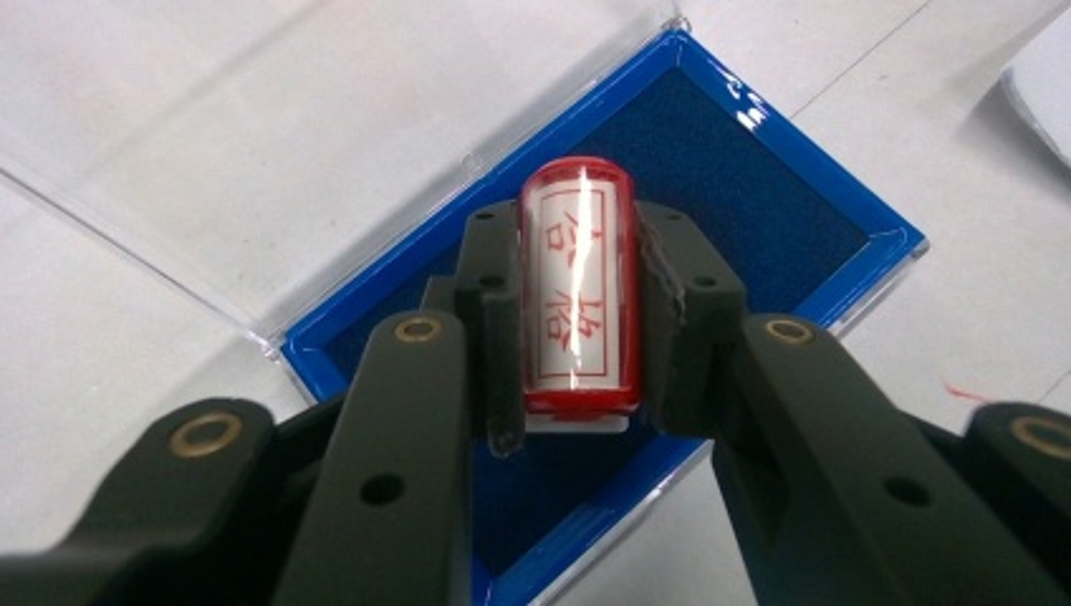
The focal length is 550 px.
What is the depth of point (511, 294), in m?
0.084
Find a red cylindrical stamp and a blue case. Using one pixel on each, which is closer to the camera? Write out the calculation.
Red cylindrical stamp: at (577, 208), depth ≈ 10.3 cm
Blue case: at (723, 162), depth ≈ 13.6 cm
Compare the depths: 10.3 < 13.6
Closer to the camera: red cylindrical stamp
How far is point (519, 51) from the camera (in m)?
0.166
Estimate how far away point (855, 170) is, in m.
0.147
